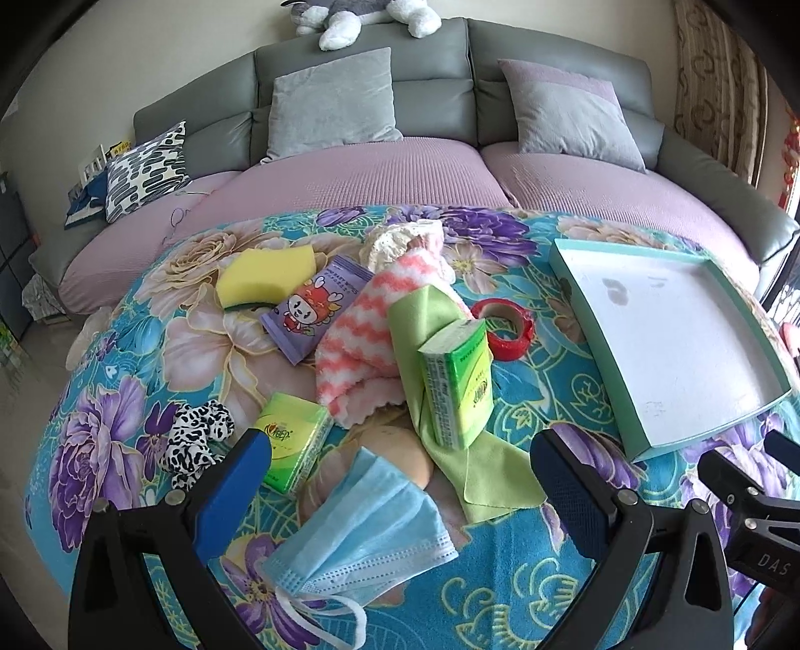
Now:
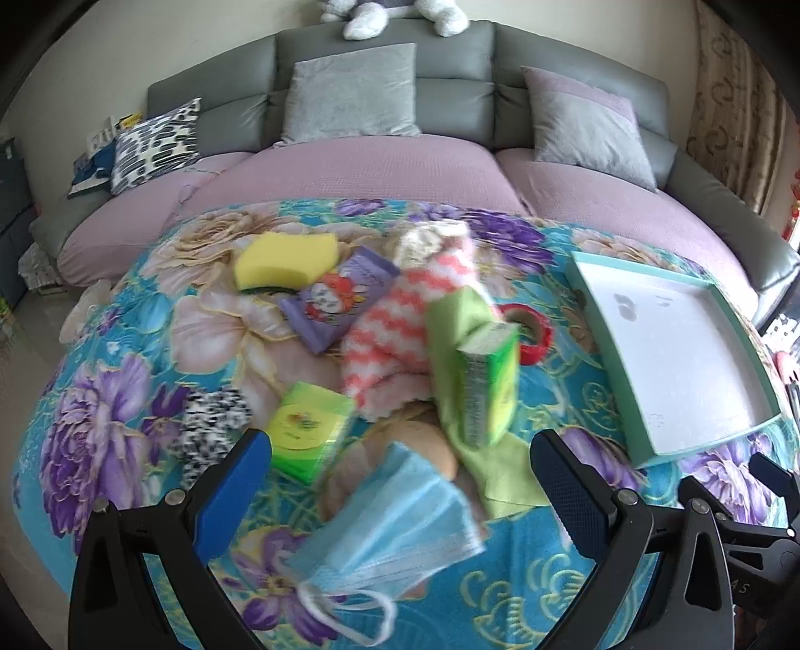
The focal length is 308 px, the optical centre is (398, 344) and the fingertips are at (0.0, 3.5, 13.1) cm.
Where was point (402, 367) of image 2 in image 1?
[374, 372]
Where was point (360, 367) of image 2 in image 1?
[331, 375]
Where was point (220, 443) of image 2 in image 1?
[202, 455]
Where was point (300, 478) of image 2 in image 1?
[276, 487]
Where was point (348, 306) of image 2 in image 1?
[323, 316]
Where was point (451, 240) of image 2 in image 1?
[418, 239]
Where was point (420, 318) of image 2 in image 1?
[384, 321]
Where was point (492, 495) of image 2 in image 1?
[470, 498]
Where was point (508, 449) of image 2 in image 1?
[486, 450]
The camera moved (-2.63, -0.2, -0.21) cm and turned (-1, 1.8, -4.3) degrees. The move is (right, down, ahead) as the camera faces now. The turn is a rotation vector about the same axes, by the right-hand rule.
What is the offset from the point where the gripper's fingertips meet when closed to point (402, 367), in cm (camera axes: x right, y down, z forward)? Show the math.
Match in image 1: (374, 372)
Lens distortion: small
Corrected for the turn = (374, 372) rotated by (1, -1.8, 4.3) degrees = (362, 364)
Disparity in x = 362 - 402 = -40 px
Pixels from centre = 362 - 398 = -36 px
Depth = (focal length × move right - pixels from centre × move ahead) / disparity = (308 × (-2.63) - (-36) × (-0.21)) / (-40) = (-810.04 - 7.56) / (-40) = -817.6 / (-40) = 20.4 cm
Right of the camera = (x - centre x) × depth / focal length = (402 - 398) × 20.4 / 308 = 0.3 cm
Down from the camera = (y - centre y) × depth / focal length = (367 - 344) × 20.4 / 308 = 1.5 cm
From the fingertips = (right, down, depth) - fingertips = (0.3, 1.5, 20.4) - (0.0, 3.5, 13.1) = (0.3, -2.0, 7.3) cm
Between the fingers? no
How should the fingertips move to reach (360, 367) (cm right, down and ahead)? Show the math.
Match in image 1: (331, 375)
Lens distortion: small
Corrected for the turn = (331, 375) rotated by (1, -1.8, 4.3) degrees = (319, 364)
Disparity in x = 319 - 360 = -41 px
Pixels from centre = 319 - 398 = -79 px
Depth = (focal length × move right - pixels from centre × move ahead) / disparity = (308 × (-2.63) - (-79) × (-0.21)) / (-41) = (-810.04 - 16.59) / (-41) = -826.63 / (-41) = 20.2 cm
Right of the camera = (x - centre x) × depth / focal length = (360 - 398) × 20.2 / 308 = -2.5 cm
Down from the camera = (y - centre y) × depth / focal length = (367 - 344) × 20.2 / 308 = 1.5 cm
From the fingertips = (right, down, depth) - fingertips = (-2.5, 1.5, 20.2) - (0.0, 3.5, 13.1) = (-2.5, -2.0, 7.1) cm
Between the fingers? no
